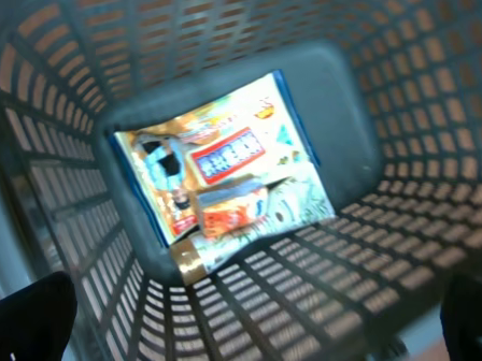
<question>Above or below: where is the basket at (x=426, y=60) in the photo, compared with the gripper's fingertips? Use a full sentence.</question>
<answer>In the photo, the basket at (x=426, y=60) is above the gripper's fingertips.</answer>
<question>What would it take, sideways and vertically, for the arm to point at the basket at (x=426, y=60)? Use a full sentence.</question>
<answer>To face the basket head-on, the hand should translate 19.6 centimetres right and 0.9 centimetres up.</answer>
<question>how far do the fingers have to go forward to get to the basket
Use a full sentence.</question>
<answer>Along the tool axis, the basket sits beyond the tool tip by 33.4 centimetres.</answer>
